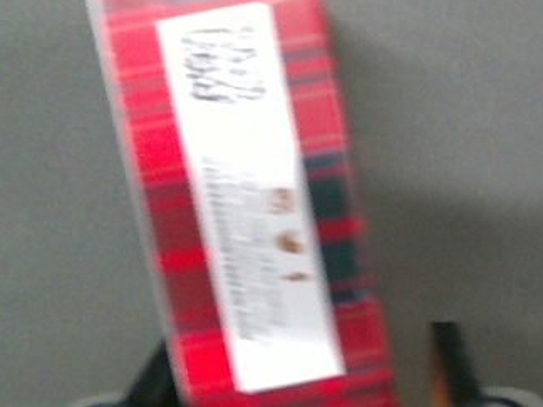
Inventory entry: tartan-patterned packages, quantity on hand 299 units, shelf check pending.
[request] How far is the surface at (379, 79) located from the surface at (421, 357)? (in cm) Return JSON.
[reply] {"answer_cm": 9.9}
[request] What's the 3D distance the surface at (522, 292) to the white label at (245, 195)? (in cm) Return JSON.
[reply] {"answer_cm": 13.8}
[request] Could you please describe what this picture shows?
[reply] A blurry close-up shows a red tartan package with a white panel of dark printing and small brown pictures, against a plain grey surface, with dark parts of what may be a gripper at the bottom edge.
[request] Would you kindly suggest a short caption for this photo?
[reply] Blurry red tartan package on grey
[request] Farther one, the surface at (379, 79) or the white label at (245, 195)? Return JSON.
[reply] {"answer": "surface at (379, 79)"}
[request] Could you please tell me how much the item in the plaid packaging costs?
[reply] Sorry, the photo can't show that.
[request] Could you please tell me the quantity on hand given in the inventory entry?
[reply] The entry lists 299 units on hand.
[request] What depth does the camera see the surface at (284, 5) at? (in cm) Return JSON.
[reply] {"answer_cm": 11.5}
